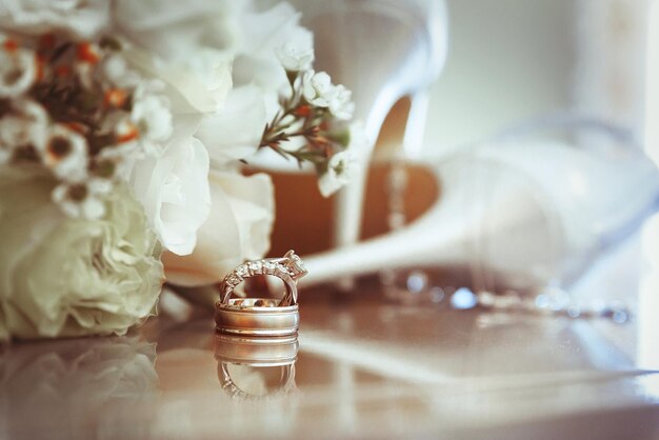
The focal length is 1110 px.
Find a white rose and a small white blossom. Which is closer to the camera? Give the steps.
White rose: at (175, 192), depth ≈ 34.0 cm
Small white blossom: at (83, 198), depth ≈ 30.2 cm
Compare the depths: 30.2 < 34.0
Closer: small white blossom
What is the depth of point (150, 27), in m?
0.310
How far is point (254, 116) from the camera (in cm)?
36.0
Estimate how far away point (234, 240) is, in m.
0.376
